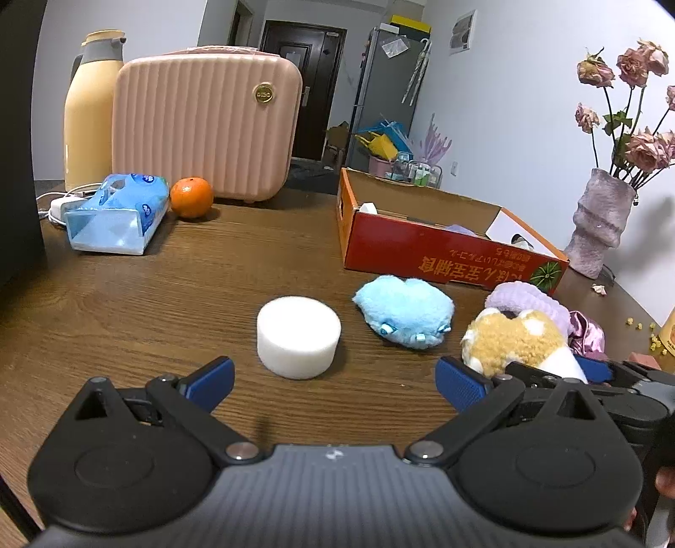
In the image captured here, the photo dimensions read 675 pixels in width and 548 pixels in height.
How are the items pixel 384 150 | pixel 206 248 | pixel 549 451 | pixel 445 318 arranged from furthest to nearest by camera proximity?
1. pixel 384 150
2. pixel 206 248
3. pixel 445 318
4. pixel 549 451

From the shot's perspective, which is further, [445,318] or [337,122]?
[337,122]

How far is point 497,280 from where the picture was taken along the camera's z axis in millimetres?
371

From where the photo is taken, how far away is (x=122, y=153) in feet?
1.27

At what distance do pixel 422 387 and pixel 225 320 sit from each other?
0.546 ft

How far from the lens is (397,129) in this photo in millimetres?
2231

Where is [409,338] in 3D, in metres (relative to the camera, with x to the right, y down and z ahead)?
(0.059, 0.046, 0.248)

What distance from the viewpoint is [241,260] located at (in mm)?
332

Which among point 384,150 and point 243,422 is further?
point 384,150

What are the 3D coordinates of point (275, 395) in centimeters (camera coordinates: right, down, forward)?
(-4.0, 7.5, 19.6)

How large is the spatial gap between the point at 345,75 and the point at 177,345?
186.21 inches

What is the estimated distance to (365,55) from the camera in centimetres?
243.0

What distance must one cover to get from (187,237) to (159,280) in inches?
3.73

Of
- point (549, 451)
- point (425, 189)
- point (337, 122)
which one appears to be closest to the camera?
point (549, 451)

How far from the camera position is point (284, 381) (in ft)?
0.68

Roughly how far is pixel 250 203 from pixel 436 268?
30.1 cm

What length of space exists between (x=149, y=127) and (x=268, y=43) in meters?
4.51

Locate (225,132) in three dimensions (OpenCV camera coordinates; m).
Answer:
(-0.158, -0.213, 0.398)

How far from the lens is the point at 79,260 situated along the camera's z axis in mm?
266

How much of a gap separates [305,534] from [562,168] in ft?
4.09

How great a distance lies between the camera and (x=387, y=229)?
32.8cm

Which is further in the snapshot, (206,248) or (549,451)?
(206,248)

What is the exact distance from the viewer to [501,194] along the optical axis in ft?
4.17
